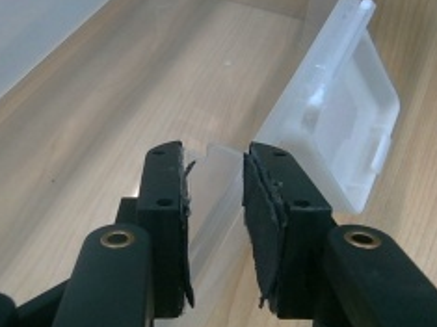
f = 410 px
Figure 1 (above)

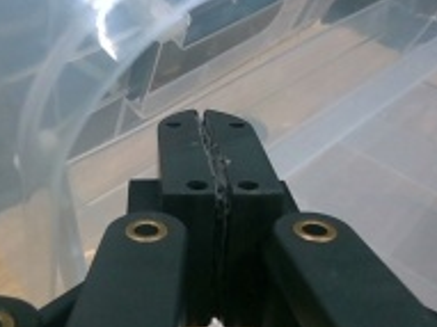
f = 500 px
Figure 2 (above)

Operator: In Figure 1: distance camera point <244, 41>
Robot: 30.5 cm
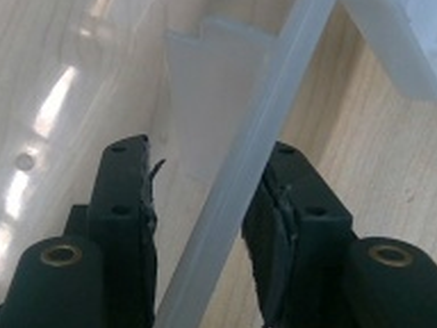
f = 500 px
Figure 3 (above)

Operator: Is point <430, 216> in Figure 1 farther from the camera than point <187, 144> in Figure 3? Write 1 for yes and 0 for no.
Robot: 1
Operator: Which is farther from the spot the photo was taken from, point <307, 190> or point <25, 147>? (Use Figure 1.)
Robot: point <25, 147>
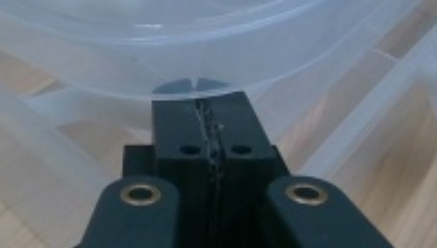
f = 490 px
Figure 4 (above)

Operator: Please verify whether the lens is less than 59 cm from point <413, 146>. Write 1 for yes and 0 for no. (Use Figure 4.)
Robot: 1
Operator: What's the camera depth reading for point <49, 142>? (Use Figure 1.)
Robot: 24.4 cm
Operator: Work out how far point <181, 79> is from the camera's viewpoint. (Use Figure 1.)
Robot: 28.0 cm
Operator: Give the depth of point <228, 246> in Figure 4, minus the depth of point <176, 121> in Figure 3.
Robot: -8.4 cm
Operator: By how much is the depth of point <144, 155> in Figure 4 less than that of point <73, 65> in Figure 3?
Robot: 8.4 cm
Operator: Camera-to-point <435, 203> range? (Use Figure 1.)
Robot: 22.6 cm
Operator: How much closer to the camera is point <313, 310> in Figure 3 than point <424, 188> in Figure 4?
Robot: 17.5 cm
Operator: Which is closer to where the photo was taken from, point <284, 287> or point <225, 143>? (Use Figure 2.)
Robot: point <284, 287>
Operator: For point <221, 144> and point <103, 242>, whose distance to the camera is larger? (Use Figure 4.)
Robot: point <221, 144>
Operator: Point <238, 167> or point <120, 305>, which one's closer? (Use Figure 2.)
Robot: point <120, 305>
